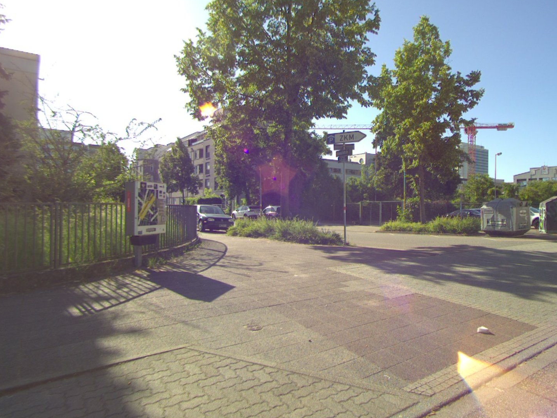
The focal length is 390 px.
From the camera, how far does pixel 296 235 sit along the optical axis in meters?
13.2

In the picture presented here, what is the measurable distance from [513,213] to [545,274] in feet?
31.2

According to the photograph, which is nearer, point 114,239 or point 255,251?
point 114,239

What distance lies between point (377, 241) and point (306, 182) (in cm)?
2578

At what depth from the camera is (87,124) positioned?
1044 centimetres

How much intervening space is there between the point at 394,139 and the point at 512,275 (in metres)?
13.7

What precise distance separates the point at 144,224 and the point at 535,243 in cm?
1199

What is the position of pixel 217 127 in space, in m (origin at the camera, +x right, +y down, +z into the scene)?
(-2.50, -3.29, 16.23)

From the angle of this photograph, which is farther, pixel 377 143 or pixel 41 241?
pixel 377 143

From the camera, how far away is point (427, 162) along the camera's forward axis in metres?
22.1

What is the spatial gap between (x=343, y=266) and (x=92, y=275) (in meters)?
4.78

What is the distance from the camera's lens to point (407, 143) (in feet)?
59.6

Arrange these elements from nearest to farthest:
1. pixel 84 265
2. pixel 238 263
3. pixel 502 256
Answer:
1. pixel 84 265
2. pixel 238 263
3. pixel 502 256

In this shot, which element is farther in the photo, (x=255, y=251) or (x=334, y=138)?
(x=334, y=138)

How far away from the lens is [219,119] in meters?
15.2

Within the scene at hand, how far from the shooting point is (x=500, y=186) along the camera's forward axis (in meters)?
69.2

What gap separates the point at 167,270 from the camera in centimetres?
762

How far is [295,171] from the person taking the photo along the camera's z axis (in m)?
37.8

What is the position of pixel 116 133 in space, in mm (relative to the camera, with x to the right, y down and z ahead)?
(-4893, -2193, 12010)

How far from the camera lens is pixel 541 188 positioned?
75134 millimetres

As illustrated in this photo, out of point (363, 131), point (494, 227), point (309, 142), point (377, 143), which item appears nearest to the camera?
point (363, 131)

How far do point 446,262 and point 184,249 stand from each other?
6541 mm

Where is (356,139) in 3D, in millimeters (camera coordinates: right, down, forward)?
(2543, -2170, 12347)
